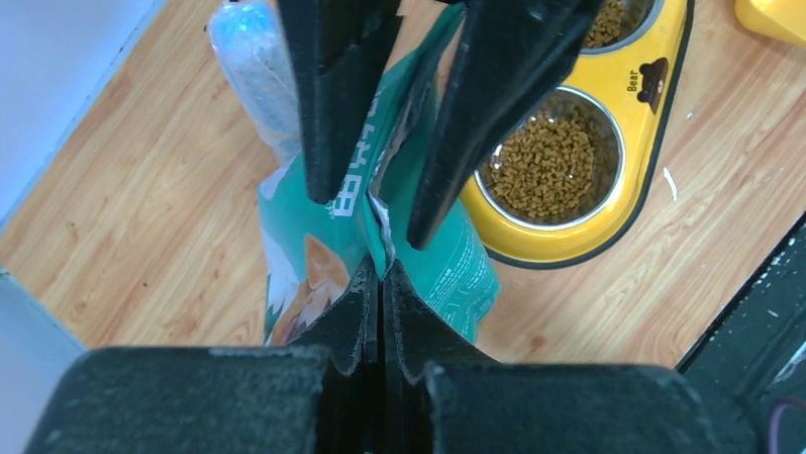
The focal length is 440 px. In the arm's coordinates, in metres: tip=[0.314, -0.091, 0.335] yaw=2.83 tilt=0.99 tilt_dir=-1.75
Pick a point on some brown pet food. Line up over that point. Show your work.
Brown pet food: pixel (605, 31)
Going straight down, the gripper lands at: (440, 258)
Offset right in the image ≈ 0.167 m
Offset up in the image ≈ 0.230 m
Image right, in the arm's axes = (cos(yaw), sin(yaw)) = (cos(2.83), sin(2.83)) = (-0.952, 0.307)
Image up, in the arm's axes = (-sin(yaw), cos(yaw)) = (-0.307, -0.952)
Move = offset right * image right + offset up * image up = 0.167 * (-0.952, 0.307) + 0.230 * (-0.307, -0.952) = (-0.230, -0.168) m
New position = tip + move = (0.314, -0.091) + (-0.230, -0.168) = (0.084, -0.259) m
Length of the move = sqrt((-0.230)^2 + (-0.168)^2) = 0.285 m
Lined up to begin with (within 0.02 m)? 0.285 >= 0.02, so no
